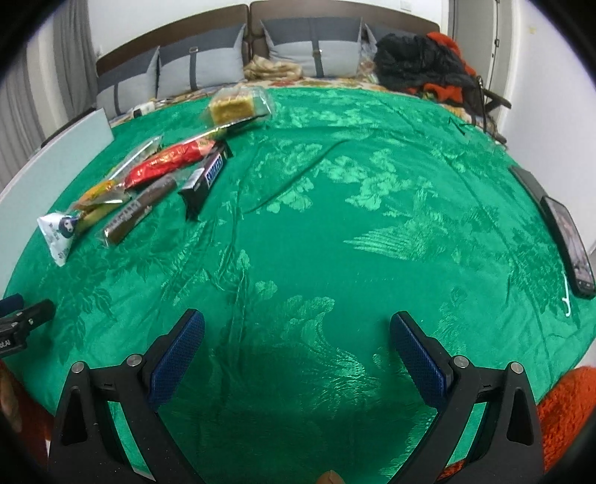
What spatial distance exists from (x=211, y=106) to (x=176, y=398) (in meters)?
0.35

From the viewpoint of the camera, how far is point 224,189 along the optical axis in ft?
0.66

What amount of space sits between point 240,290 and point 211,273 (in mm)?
25

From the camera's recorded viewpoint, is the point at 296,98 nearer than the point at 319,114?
No

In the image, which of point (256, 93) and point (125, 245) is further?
point (256, 93)

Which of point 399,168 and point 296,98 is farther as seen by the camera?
point 296,98

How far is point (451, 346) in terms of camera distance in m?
0.10

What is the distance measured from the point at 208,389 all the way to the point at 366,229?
14.5 centimetres

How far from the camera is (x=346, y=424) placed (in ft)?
0.27

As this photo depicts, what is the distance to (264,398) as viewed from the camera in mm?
94

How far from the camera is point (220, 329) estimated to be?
0.12m

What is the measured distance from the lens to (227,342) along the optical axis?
113 millimetres

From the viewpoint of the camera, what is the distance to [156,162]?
208 mm

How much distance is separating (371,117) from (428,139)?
0.342 ft

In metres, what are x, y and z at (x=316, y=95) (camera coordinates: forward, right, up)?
(0.433, 0.045, 0.338)

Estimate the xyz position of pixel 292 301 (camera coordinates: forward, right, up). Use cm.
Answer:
(12.8, -0.2, -3.1)

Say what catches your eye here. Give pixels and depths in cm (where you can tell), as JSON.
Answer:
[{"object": "white pouch", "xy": [60, 231]}, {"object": "phone", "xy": [568, 242]}, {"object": "cake", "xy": [235, 104], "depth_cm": 28.8}]

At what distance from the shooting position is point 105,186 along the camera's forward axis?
16.8cm
